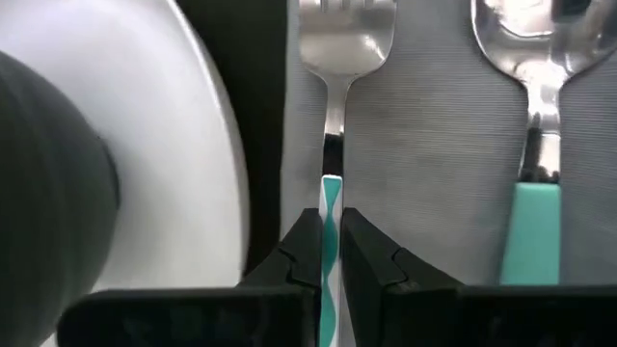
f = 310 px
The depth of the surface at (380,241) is 77 mm.
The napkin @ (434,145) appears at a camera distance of 102 mm.
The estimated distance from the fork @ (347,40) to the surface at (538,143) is 64 mm.
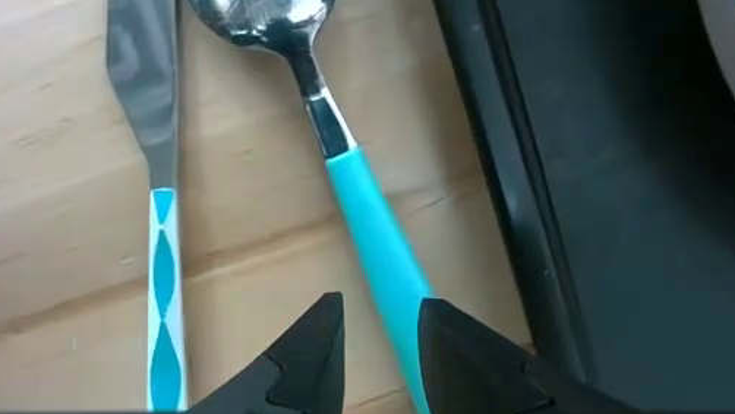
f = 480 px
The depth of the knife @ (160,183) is 124 mm.
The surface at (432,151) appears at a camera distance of 135 mm.
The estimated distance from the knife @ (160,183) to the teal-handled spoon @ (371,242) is 58 mm.
